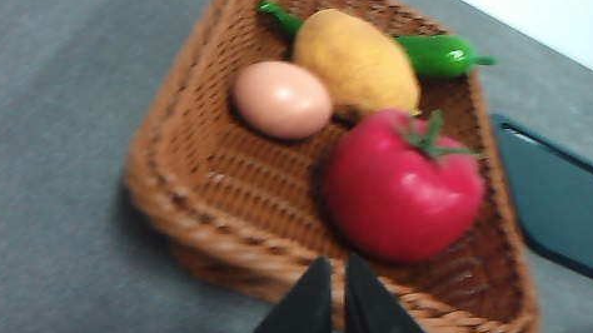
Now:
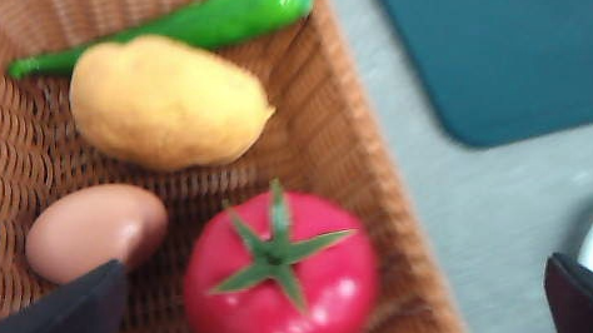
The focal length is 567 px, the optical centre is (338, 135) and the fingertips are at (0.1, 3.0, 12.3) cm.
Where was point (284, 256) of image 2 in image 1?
[431, 146]
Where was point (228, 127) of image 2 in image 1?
[396, 90]
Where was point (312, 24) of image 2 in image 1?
[464, 82]
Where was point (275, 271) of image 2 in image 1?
[423, 147]
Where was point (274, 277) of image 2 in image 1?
[422, 149]
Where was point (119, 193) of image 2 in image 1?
[311, 80]
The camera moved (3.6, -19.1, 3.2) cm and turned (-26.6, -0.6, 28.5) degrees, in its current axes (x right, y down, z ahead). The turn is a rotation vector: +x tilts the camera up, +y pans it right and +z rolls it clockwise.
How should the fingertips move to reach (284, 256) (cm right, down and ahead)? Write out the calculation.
Same point in image 1: (431, 146)
Lens distortion: small
Corrected for the turn = (431, 146) rotated by (26.6, 0.6, -28.5) degrees = (371, -180)
Disparity in y = -180 - 256 = -436 px
Pixels from centre = -180 - 135 = -315 px
Depth = (focal length * move down - pixels from centre * move ahead) / disparity = (567 * (-19.1) - (-315) * 3.2) / (-436) = (-10829.7 - (-1008)) / (-436) = -9821.7 / (-436) = 22.5 cm
Right of the camera = (x - centre x) * depth / focal length = (284 - 338) * 22.5 / 567 = -2.1 cm
Down from the camera = (y - centre y) * depth / focal length = (256 - 135) * 22.5 / 567 = 4.8 cm
From the fingertips = (right, down, depth) - fingertips = (-2.1, 4.8, 22.5) - (0.1, 3.0, 12.3) = (-2.2, 1.8, 10.2) cm
Between the fingers? no
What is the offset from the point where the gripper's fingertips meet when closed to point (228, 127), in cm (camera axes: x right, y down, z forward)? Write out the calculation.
Same point in image 1: (396, 90)
Lens distortion: small
Corrected for the turn = (396, 90) rotated by (26.6, 0.6, -28.5) degrees = (306, -225)
Disparity in y = -225 - 127 = -352 px
Pixels from centre = -225 - 135 = -360 px
Depth = (focal length * move down - pixels from centre * move ahead) / disparity = (567 * (-19.1) - (-360) * 3.2) / (-352) = (-10829.7 - (-1152)) / (-352) = -9677.7 / (-352) = 27.5 cm
Right of the camera = (x - centre x) * depth / focal length = (228 - 338) * 27.5 / 567 = -5.3 cm
Down from the camera = (y - centre y) * depth / focal length = (127 - 135) * 27.5 / 567 = -0.4 cm
From the fingertips = (right, down, depth) - fingertips = (-5.3, -0.4, 27.5) - (0.1, 3.0, 12.3) = (-5.4, -3.4, 15.2) cm
Between the fingers? no
